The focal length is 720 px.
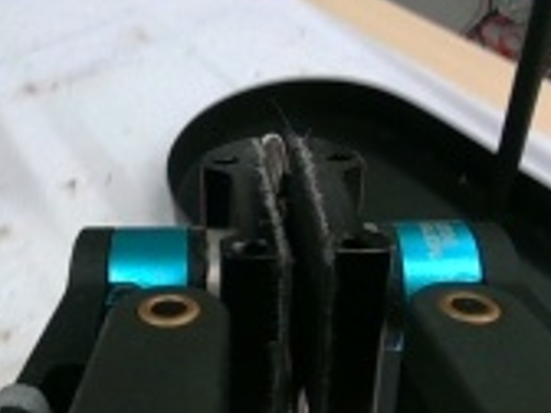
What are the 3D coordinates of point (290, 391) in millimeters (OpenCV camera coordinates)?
(2, 24, 93)

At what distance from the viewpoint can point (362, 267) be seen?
0.280 ft

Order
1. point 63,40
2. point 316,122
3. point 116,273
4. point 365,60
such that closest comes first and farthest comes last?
point 116,273, point 316,122, point 365,60, point 63,40

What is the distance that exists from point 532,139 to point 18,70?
359 mm

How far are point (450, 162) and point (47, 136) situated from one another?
0.251 m

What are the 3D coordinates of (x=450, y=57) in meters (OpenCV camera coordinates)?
(0.124, -0.106, 0.527)

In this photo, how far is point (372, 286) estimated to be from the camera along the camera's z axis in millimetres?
86

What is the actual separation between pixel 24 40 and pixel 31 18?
1.47 inches

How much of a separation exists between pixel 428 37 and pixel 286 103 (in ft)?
0.536

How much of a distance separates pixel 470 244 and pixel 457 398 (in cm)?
3.0

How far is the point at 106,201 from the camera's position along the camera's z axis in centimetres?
40.8

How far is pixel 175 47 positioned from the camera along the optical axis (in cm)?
53.4

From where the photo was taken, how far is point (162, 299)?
0.077 meters

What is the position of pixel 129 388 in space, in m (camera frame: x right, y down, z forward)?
(-0.013, 0.016, 0.063)

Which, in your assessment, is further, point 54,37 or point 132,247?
point 54,37

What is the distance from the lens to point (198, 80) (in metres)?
0.499

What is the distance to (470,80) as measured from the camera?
50.3cm

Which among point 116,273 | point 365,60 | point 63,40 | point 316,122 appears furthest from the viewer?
point 63,40

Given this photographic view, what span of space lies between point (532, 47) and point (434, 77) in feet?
0.600

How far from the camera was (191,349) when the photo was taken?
69mm

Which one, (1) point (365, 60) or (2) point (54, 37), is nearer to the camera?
(1) point (365, 60)

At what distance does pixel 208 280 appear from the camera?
0.090 meters
